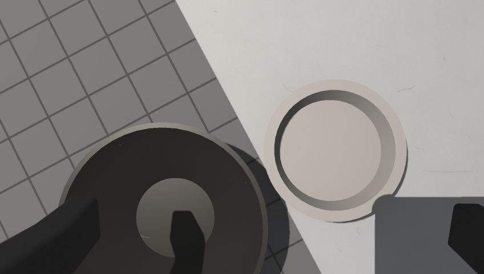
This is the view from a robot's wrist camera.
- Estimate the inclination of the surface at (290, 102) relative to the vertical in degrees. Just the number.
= 89
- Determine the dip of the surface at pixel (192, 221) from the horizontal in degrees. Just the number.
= 0
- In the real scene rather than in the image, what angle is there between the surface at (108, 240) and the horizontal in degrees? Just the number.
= 51
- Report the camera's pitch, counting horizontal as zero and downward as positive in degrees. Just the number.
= 87
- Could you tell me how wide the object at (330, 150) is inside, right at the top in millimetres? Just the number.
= 55
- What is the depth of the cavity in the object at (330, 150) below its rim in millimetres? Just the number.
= 10
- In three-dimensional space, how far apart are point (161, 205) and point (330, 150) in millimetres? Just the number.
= 85
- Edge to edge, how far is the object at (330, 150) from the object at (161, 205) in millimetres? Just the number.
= 16
